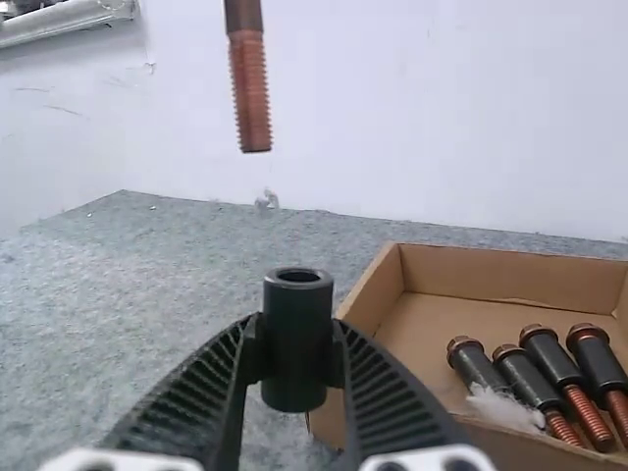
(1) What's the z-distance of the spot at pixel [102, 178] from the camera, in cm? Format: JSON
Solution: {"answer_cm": 71.3}
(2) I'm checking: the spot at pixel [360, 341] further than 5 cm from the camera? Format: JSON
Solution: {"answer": true}
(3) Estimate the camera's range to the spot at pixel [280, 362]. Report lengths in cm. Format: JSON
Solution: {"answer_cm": 11.8}
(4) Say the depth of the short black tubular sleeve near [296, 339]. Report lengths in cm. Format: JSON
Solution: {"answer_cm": 11.5}
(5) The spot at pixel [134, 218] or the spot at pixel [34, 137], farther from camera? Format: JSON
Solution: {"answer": "spot at pixel [34, 137]"}
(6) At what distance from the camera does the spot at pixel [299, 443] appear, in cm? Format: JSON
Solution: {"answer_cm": 21.6}
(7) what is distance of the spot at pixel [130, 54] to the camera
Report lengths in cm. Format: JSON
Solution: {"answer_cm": 58.4}
